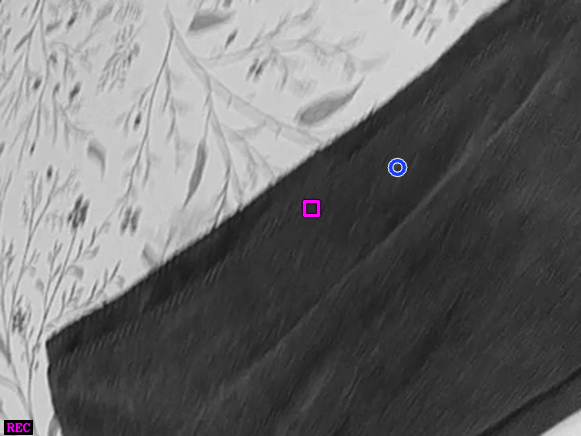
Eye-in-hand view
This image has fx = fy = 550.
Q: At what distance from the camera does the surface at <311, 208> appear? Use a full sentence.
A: The camera sees the surface at <311, 208> at a depth of 8.9 in.
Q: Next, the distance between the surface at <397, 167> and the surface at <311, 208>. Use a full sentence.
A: distance from the surface at <397, 167> to the surface at <311, 208> is roughly 1.5 in
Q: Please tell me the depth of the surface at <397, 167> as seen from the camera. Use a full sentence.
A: The range from the camera to the surface at <397, 167> is 8.4 in.
